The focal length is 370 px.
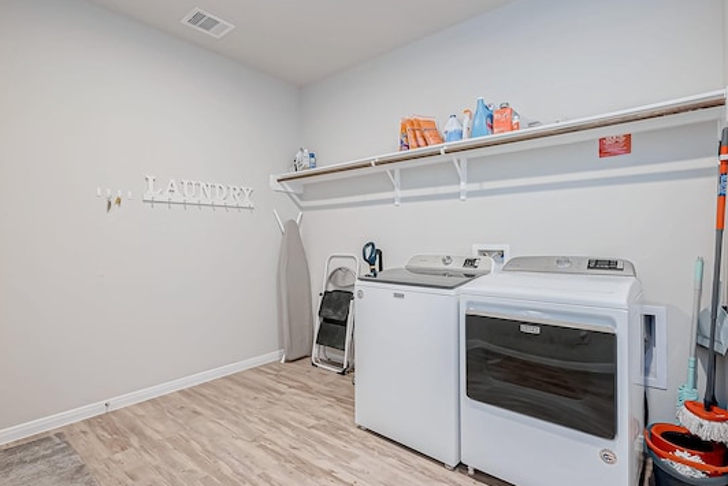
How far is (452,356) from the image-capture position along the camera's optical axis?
70.9 inches

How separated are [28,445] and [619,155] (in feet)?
12.2

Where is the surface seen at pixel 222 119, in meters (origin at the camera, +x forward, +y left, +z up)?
(3.27, 1.20, 1.06)

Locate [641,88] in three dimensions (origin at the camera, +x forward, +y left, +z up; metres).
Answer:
(1.88, -1.51, 0.84)

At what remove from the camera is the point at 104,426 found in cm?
246

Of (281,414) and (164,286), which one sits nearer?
(281,414)

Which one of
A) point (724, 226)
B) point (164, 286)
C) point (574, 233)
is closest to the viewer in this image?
point (724, 226)

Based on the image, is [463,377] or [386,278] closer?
[463,377]

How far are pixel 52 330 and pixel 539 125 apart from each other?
327 cm

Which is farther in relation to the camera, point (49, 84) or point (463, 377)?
point (49, 84)

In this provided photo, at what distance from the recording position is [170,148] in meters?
2.97

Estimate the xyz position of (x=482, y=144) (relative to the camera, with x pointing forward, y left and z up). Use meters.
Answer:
(2.21, -0.74, 0.61)

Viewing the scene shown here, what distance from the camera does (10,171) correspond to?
2313mm

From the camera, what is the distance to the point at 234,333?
3349 mm

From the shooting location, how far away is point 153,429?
2385mm

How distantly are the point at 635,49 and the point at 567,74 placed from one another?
0.35m

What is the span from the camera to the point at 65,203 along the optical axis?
2.50 meters

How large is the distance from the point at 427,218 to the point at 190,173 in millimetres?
1937

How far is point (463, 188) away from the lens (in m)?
2.58

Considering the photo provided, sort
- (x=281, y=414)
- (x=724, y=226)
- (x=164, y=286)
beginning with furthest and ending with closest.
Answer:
(x=164, y=286)
(x=281, y=414)
(x=724, y=226)

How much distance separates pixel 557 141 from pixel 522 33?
0.83 metres

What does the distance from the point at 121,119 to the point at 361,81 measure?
187 cm

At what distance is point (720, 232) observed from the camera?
1.47m
